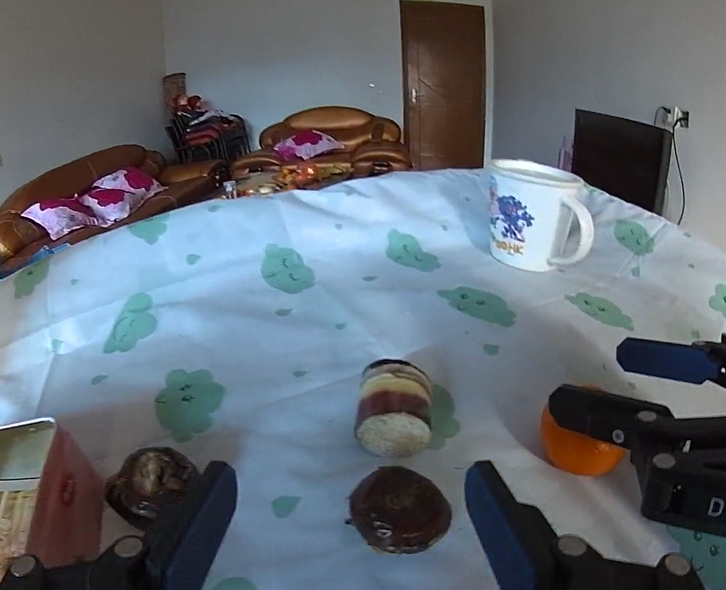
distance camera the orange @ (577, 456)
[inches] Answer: 6 inches
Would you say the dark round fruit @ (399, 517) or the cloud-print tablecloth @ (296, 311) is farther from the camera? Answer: the cloud-print tablecloth
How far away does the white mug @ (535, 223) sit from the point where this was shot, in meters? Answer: 0.34 meters
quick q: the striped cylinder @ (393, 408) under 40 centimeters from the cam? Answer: yes
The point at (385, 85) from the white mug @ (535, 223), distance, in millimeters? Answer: 4091 millimeters
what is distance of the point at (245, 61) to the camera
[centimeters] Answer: 365 centimeters
